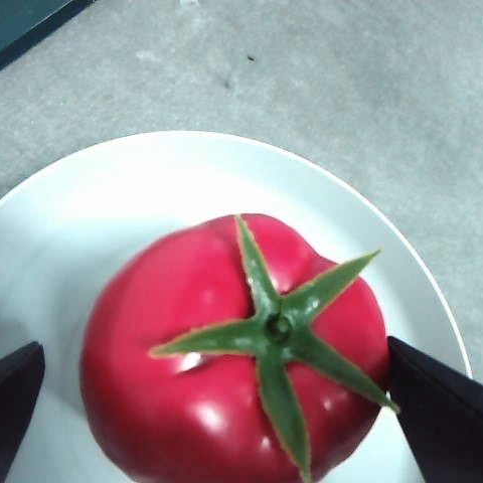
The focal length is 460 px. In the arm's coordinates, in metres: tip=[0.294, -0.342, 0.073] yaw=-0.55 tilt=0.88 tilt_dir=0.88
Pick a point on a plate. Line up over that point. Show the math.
Plate: at (22, 279)
Going straight down, the gripper lands at: (218, 351)
Gap right in the picture: about -0.063 m
Gap up in the picture: about 0.032 m
Picture right, in the arm's axes = (cos(yaw), sin(yaw)) = (cos(-0.55), sin(-0.55)) = (0.853, -0.523)
Picture up, in the arm's axes = (-sin(yaw), cos(yaw)) = (0.523, 0.853)
Move = gap right * picture right + gap up * picture up = -0.063 * (0.853, -0.523) + 0.032 * (0.523, 0.853) = (-0.037, 0.060) m
New position = tip + move = (0.294, -0.342) + (-0.037, 0.060) = (0.257, -0.282) m
Distance to move = sqrt((-0.037)^2 + 0.060^2) = 0.070 m
Lined up before the move (within 0.02 m)? 0.070 >= 0.02, so no
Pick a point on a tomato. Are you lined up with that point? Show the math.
Tomato: at (205, 412)
Going straight down, the gripper lands at: (218, 351)
Gap right in the picture: about -0.009 m
Gap up in the picture: about -0.020 m
Picture right, in the arm's axes = (cos(yaw), sin(yaw)) = (cos(-0.55), sin(-0.55)) = (0.853, -0.523)
Picture up, in the arm's axes = (-sin(yaw), cos(yaw)) = (0.523, 0.853)
Move = gap right * picture right + gap up * picture up = -0.009 * (0.853, -0.523) + (-0.020) * (0.523, 0.853) = (-0.018, -0.012) m
New position = tip + move = (0.294, -0.342) + (-0.018, -0.012) = (0.276, -0.354) m
Distance to move = sqrt((-0.018)^2 + (-0.012)^2) = 0.022 m
Lined up (within 0.02 m)? 0.022 >= 0.02, so no
